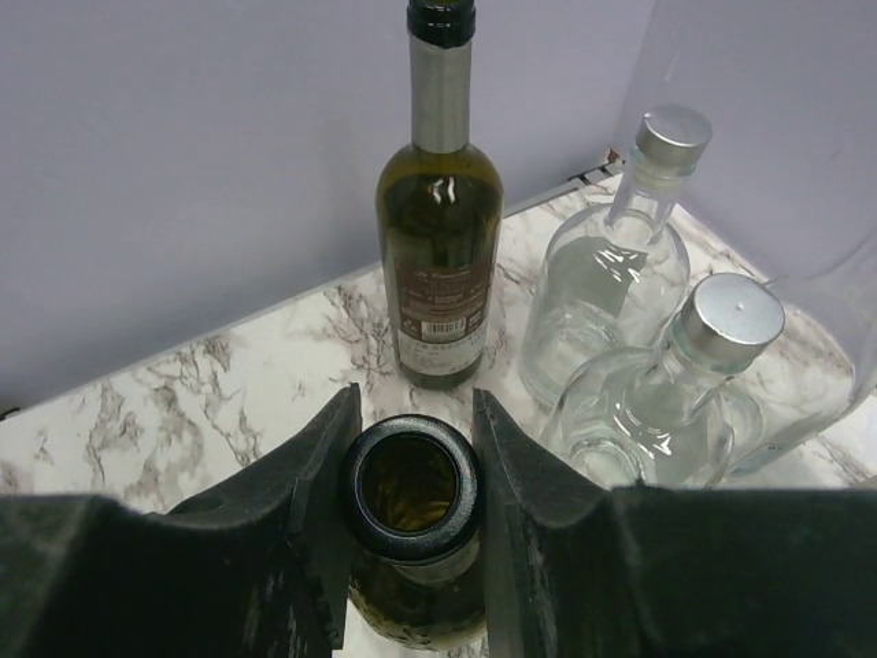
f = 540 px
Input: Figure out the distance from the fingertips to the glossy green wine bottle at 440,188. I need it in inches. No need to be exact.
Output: Something like 6 in.
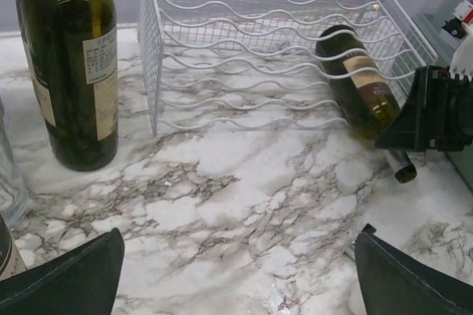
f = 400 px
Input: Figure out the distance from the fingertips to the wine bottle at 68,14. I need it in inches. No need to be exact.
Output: Something like 11 in.
